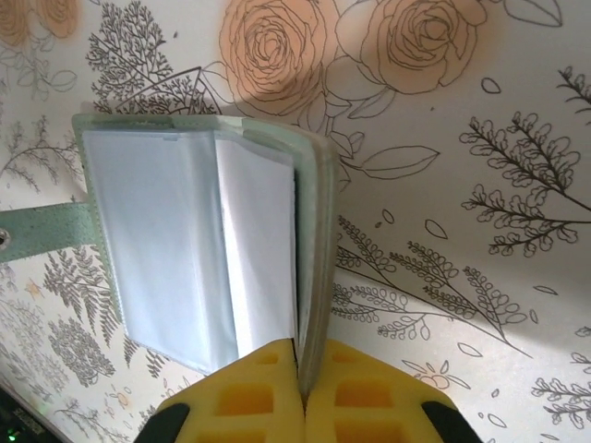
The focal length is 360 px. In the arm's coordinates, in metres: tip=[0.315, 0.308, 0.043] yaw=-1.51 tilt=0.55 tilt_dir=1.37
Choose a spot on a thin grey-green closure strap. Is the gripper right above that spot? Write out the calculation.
Thin grey-green closure strap: at (31, 231)
Going straight down, the gripper lands at: (348, 305)
Gap right in the image ≈ -0.130 m
Gap up in the image ≈ 0.015 m
Image right, in the arm's axes = (cos(yaw), sin(yaw)) = (cos(-1.51), sin(-1.51)) = (0.061, -0.998)
Image up, in the arm's axes = (-sin(yaw), cos(yaw)) = (0.998, 0.061)
Move = gap right * image right + gap up * image up = -0.130 * (0.061, -0.998) + 0.015 * (0.998, 0.061) = (0.007, 0.131) m
Goal = tip + move = (0.315, 0.308) + (0.007, 0.131) = (0.322, 0.439) m
Length of the move = sqrt(0.007^2 + 0.131^2) = 0.131 m
Lined up (within 0.02 m)? 0.131 >= 0.02, so no
